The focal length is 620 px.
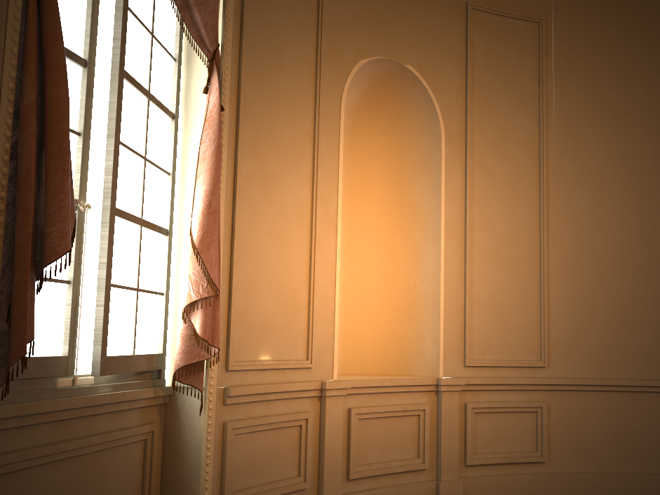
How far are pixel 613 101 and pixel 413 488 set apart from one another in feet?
11.3

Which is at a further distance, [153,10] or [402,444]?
[402,444]

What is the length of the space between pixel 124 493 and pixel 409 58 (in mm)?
3419

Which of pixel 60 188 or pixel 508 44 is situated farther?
pixel 508 44

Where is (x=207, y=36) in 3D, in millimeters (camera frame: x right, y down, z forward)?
(-620, -1068, 3220)

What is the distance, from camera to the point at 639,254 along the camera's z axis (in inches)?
192

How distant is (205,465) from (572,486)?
9.76 feet

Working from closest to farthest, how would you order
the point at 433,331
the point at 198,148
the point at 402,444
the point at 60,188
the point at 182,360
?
1. the point at 60,188
2. the point at 182,360
3. the point at 198,148
4. the point at 402,444
5. the point at 433,331

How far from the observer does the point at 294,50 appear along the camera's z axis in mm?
3881

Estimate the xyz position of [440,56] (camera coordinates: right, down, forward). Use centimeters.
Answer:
(83, -144, 474)

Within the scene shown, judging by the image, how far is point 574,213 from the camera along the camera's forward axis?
492 cm

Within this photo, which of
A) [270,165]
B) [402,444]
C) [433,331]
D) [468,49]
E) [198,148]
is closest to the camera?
[198,148]

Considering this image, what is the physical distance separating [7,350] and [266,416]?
1.69m

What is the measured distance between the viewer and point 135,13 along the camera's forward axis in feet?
9.64

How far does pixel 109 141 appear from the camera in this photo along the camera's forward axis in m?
2.71

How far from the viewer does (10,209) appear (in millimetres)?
2092

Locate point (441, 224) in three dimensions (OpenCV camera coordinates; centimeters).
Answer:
(82, -17, 456)

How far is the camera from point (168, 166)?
3306 millimetres

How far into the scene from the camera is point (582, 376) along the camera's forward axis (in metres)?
4.74

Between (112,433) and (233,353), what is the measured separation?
73 cm

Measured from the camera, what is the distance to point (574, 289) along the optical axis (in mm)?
4829

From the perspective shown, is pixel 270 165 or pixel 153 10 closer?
pixel 153 10

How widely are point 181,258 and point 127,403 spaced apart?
80 cm
